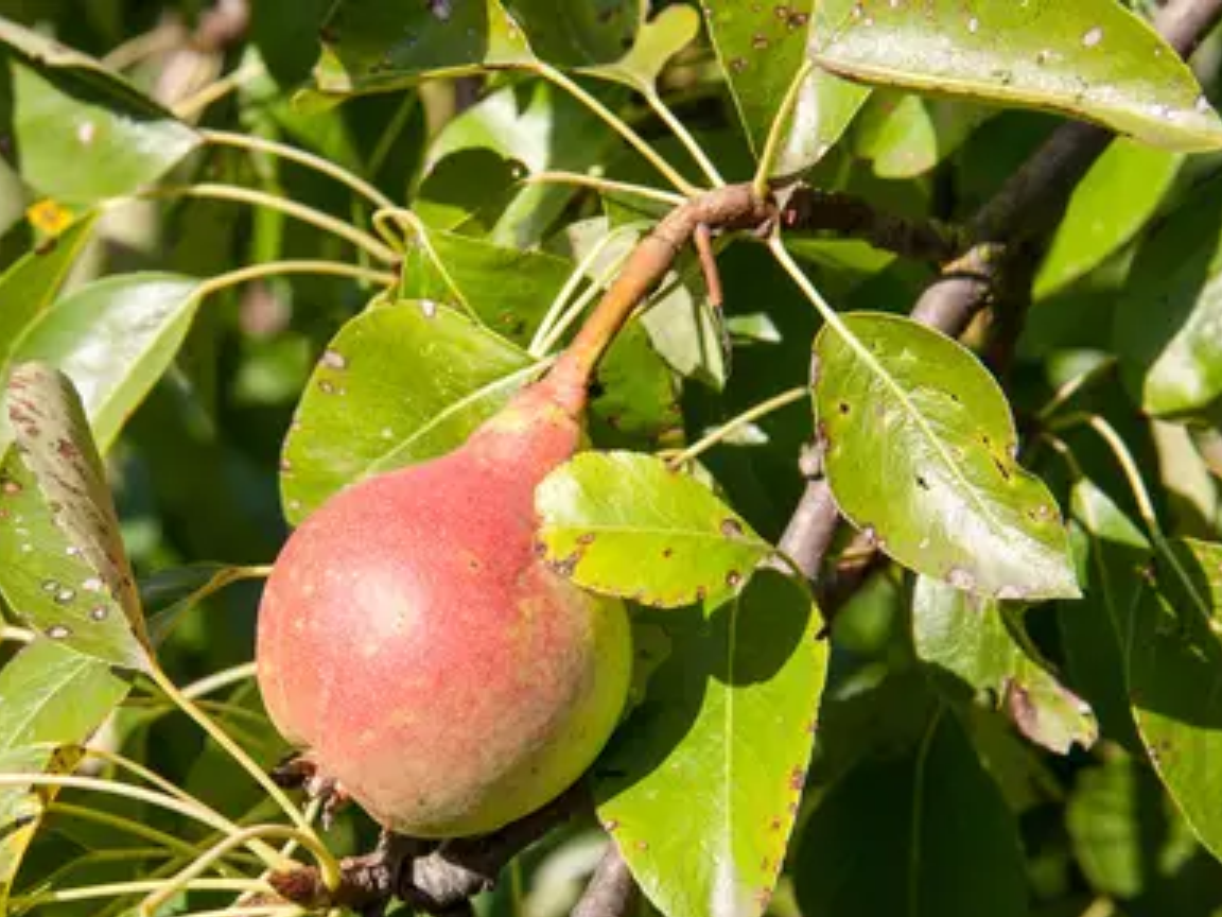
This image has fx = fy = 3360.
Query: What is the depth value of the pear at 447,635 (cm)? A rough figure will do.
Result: 51
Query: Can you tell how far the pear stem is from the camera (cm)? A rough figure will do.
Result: 55
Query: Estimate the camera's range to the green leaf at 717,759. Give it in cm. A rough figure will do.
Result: 54
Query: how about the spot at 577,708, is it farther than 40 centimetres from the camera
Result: yes
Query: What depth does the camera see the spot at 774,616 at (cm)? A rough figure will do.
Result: 55
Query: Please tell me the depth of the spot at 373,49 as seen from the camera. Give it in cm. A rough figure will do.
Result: 62
